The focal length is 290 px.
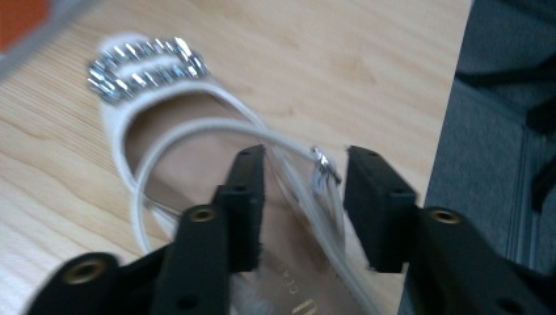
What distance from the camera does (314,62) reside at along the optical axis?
224 millimetres

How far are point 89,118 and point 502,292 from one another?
0.669 ft

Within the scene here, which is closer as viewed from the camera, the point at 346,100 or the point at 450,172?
the point at 346,100

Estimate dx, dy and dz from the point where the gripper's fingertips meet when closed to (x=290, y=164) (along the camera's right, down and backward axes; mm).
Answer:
(-1, -2, -71)

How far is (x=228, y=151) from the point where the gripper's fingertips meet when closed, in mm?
79

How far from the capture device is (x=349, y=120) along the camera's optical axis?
0.209 meters

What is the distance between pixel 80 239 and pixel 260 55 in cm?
16.5

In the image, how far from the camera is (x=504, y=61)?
3.846 feet

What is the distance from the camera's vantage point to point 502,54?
1187 mm

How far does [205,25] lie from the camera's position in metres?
0.219

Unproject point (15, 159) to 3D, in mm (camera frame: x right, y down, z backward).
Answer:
(-146, 1, -157)

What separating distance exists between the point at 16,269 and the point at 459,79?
1337 mm

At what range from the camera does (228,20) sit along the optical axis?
226 millimetres

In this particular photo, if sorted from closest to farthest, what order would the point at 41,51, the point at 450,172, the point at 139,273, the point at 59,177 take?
the point at 139,273, the point at 59,177, the point at 41,51, the point at 450,172

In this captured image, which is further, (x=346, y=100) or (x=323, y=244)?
(x=346, y=100)

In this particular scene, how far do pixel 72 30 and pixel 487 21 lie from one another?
1598 millimetres

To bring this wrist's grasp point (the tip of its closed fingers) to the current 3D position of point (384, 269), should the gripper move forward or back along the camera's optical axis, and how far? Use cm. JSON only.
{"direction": "back", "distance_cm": 3.4}

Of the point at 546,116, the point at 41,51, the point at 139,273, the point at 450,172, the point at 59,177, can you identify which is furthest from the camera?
the point at 546,116

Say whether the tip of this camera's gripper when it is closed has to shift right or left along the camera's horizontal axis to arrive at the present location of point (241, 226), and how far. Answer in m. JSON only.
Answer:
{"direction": "left", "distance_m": 0.018}

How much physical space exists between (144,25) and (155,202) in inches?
5.37

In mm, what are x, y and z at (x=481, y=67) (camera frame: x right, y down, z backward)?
(818, -358, -1132)

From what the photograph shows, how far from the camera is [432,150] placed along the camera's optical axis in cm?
21.1

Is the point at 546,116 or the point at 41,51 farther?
the point at 546,116

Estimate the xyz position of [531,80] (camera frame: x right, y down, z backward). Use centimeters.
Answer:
(86.5, -26.0, -96.4)

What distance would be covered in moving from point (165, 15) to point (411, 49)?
20.6cm

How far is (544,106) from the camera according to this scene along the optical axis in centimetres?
103.0

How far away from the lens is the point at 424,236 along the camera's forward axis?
0.213 feet
